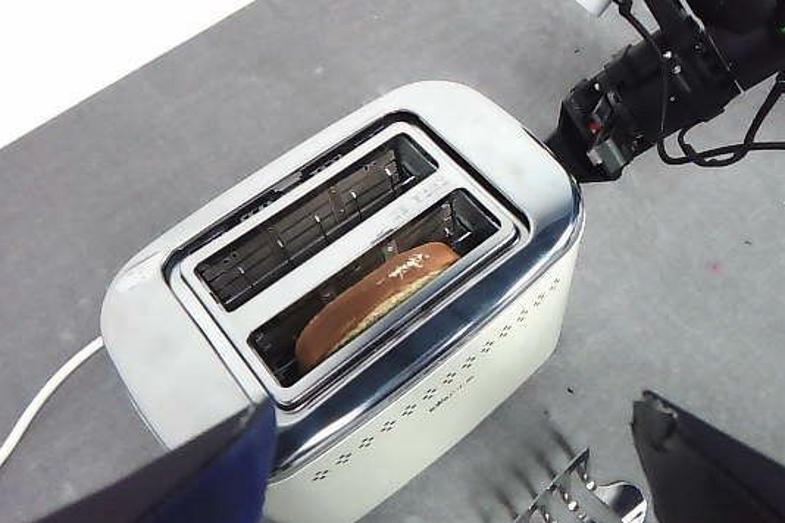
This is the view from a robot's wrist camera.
Prompt: If grasping right here misses the toaster, was the gripper too far to the right or left in the camera view?
Response: Right

Prompt: If the robot kept only the left half of the image, would the toaster still be visible?
Response: Yes

